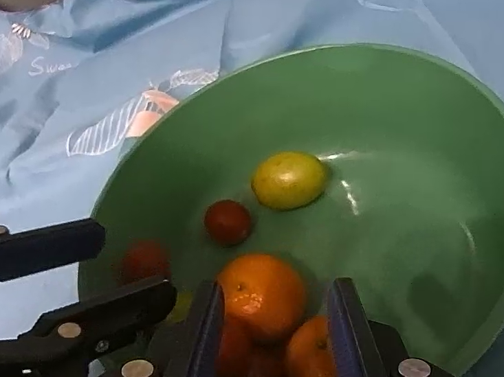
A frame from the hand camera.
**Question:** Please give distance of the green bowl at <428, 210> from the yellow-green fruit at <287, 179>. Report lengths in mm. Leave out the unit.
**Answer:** 82

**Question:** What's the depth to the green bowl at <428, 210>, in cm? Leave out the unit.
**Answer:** 22.1

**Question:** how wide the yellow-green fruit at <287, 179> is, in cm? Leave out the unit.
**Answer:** 4.5

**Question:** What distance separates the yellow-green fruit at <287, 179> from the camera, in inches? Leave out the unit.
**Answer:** 9.7

